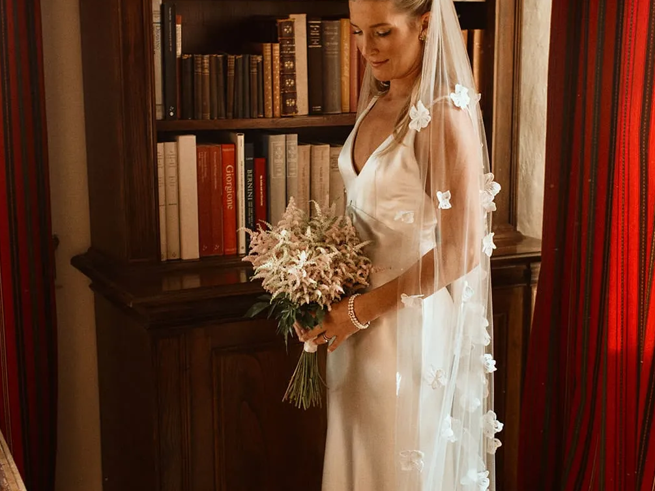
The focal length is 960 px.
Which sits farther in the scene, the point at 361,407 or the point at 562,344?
the point at 562,344

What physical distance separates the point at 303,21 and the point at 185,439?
3.55ft

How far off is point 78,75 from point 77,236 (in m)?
0.42

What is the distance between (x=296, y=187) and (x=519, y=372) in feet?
2.72

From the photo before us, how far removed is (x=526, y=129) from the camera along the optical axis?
2842 mm

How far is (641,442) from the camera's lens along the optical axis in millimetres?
2295

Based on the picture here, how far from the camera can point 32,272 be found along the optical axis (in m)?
2.43

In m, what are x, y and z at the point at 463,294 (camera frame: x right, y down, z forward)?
(0.29, 0.10, 2.02)

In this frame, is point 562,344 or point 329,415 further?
point 562,344

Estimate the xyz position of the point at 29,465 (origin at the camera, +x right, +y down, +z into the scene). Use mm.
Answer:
(-770, 570, 2504)

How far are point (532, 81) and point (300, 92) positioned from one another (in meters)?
0.75

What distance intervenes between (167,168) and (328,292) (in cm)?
62

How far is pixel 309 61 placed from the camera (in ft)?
8.13

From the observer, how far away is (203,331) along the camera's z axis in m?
2.29

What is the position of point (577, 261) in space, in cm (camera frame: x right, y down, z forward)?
(64, 4, 245)

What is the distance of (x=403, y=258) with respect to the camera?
6.68 ft

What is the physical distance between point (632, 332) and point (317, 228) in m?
0.84

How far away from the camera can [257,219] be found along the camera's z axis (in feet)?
8.15

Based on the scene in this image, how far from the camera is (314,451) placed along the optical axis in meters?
2.50

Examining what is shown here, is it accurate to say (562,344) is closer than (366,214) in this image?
No

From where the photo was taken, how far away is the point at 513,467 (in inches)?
109
